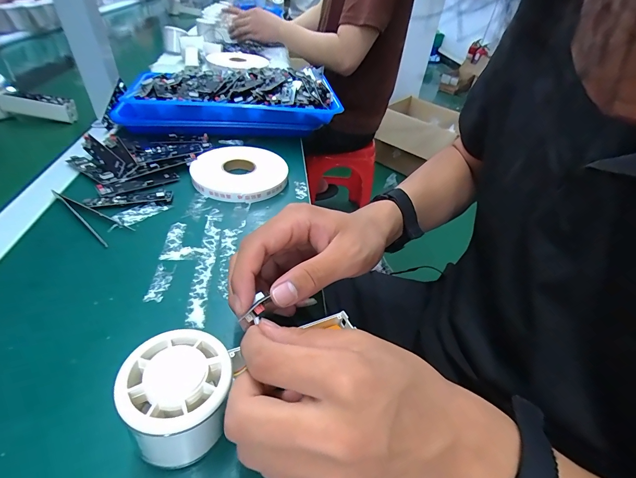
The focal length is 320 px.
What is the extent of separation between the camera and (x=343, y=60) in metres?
0.882

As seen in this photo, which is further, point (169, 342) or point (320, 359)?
point (169, 342)

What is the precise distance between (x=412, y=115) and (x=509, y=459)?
223.1cm

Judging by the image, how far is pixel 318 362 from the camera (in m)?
0.155

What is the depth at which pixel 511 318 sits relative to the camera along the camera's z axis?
280 mm

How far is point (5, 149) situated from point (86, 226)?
0.392 metres

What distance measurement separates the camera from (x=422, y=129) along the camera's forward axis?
6.879 feet

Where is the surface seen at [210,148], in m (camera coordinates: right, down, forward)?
(-0.160, -0.135, 0.473)

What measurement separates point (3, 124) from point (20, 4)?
61.2 centimetres

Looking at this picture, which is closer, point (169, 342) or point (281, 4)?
point (169, 342)

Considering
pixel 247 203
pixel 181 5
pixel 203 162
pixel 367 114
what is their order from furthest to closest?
pixel 181 5 > pixel 367 114 > pixel 203 162 > pixel 247 203

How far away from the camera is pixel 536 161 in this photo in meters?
0.251

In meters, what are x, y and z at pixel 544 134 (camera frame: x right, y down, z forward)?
(0.171, -0.079, 0.240)

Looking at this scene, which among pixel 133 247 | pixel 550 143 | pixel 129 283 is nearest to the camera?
pixel 550 143

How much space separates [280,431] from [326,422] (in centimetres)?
2.1

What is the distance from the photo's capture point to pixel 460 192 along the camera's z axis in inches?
15.24

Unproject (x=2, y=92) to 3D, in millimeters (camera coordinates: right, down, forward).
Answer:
(-479, -222, 482)

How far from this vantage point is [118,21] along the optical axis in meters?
1.355

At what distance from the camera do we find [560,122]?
226 mm

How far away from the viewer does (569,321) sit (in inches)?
9.20

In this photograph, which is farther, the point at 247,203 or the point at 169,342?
the point at 247,203

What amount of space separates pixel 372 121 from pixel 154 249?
106.3 centimetres

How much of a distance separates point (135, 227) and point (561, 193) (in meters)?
0.390
